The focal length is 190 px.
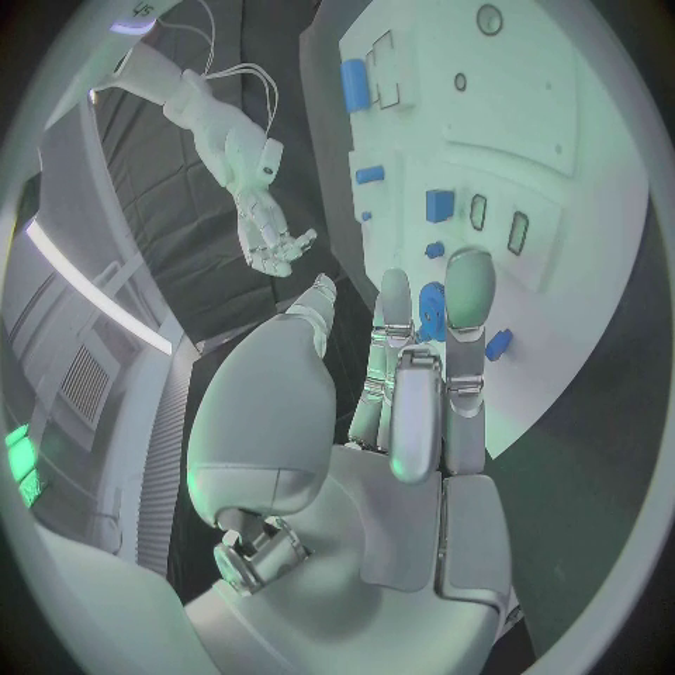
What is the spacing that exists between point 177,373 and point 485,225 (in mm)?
2115

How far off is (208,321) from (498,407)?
1.52m

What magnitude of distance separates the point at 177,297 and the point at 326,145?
46.33 inches

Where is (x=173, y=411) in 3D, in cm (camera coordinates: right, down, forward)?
(-135.5, 48.2, 117.1)

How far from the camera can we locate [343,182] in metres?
0.39

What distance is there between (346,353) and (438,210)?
93.8cm

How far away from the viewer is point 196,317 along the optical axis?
111.5 cm

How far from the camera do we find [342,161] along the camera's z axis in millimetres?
354

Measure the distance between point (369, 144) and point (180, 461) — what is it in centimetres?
153.1

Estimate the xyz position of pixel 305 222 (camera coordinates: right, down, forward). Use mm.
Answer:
(-202, -551, 1052)

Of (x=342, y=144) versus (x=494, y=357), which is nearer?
(x=494, y=357)

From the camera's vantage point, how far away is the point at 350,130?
0.27m

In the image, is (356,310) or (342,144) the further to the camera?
(356,310)

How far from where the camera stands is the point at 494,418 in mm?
161

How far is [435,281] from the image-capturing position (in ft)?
0.66

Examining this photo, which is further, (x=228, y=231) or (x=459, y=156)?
(x=228, y=231)

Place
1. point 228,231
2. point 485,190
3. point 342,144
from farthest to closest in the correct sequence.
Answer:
point 228,231 > point 342,144 > point 485,190

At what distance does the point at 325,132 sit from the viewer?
0.39 metres

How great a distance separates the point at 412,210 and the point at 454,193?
3.04 inches

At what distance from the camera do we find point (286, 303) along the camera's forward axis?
4.563 ft

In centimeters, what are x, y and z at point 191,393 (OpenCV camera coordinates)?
(-112.7, 33.8, 118.1)

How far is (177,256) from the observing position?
82.5 cm

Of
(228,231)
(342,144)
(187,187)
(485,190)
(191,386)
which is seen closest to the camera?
(485,190)
